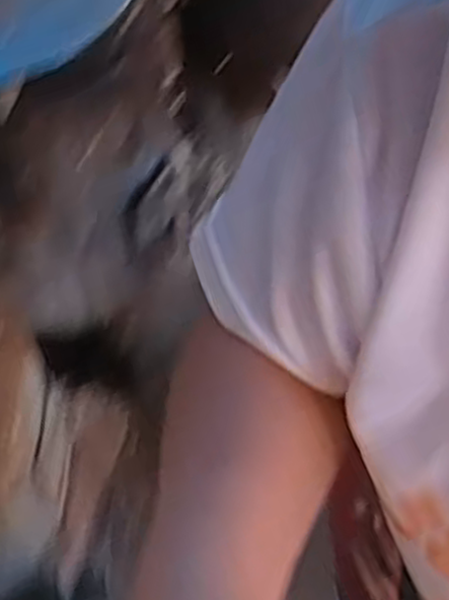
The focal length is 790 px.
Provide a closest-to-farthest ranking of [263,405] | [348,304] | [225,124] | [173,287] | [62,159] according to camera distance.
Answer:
[348,304] < [263,405] < [62,159] < [225,124] < [173,287]

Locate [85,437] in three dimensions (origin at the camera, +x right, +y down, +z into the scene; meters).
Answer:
(-0.187, 0.183, 1.074)

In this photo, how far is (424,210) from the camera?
0.762 feet

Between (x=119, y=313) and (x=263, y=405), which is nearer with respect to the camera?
(x=263, y=405)

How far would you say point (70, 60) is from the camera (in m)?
0.762

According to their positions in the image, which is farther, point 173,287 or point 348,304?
point 173,287

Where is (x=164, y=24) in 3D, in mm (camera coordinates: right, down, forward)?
(-79, -366, 1029)

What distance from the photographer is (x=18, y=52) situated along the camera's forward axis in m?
0.747

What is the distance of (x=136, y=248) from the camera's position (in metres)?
1.092

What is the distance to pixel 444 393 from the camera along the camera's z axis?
0.274m

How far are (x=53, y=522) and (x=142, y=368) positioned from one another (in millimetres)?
380

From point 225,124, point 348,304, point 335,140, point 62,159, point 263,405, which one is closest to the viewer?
point 335,140

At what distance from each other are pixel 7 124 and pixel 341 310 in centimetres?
58.1

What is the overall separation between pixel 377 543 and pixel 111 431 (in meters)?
0.529

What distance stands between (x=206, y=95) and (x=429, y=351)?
0.925 metres

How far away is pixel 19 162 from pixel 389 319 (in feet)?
2.084

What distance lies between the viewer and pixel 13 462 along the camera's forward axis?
0.813 meters

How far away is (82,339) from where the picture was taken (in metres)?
1.208

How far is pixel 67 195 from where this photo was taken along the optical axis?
90.9cm

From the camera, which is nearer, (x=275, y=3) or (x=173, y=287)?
(x=275, y=3)

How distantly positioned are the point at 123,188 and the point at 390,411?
725mm

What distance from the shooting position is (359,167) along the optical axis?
0.237 metres

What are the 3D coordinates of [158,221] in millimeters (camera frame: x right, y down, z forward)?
(-91, -108, 1095)
